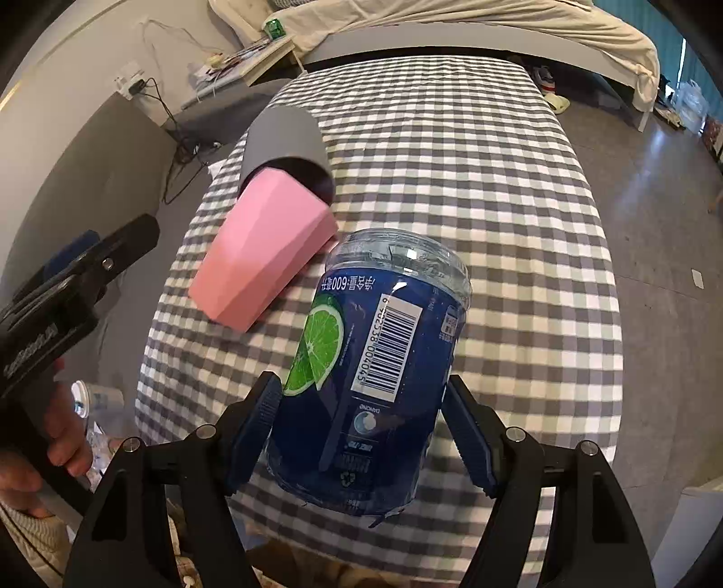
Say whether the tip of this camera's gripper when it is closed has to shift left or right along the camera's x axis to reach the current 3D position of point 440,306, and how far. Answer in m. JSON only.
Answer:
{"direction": "right", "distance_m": 0.028}

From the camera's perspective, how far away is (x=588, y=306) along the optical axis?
13.2cm

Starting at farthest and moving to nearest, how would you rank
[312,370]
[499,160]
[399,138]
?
1. [399,138]
2. [499,160]
3. [312,370]

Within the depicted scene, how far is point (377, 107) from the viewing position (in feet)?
0.853

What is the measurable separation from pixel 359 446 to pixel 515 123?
0.965 feet

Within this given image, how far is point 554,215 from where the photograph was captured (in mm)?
158

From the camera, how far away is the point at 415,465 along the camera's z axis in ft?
0.288

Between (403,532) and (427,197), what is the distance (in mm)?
221

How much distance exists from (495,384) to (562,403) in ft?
0.146

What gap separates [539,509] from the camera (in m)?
0.100

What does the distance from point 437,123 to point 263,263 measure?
210 mm

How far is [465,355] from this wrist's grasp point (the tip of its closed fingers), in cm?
6.0

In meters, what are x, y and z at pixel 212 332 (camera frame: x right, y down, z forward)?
(-0.119, 0.023, 0.200)

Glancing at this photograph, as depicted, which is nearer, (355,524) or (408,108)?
(355,524)

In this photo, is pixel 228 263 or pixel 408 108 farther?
pixel 408 108

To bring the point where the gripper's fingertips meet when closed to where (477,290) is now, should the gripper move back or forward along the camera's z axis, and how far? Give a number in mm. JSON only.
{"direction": "forward", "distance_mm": 28}

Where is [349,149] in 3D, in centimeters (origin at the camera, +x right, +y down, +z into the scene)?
(-1.1, -14.5, 23.4)

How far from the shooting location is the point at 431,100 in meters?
0.240

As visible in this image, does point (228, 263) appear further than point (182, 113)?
No

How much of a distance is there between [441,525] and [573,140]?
1.302m

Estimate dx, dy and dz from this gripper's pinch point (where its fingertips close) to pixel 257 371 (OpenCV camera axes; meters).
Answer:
(-0.072, 0.010, 0.048)

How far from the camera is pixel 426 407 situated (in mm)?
92

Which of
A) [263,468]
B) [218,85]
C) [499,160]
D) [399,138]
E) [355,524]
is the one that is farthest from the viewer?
[218,85]

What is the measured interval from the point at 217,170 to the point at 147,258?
0.329 meters

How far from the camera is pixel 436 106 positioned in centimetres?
23.4

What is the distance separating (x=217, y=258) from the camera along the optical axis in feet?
0.496

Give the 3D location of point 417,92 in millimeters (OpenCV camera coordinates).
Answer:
(66, -248, 253)
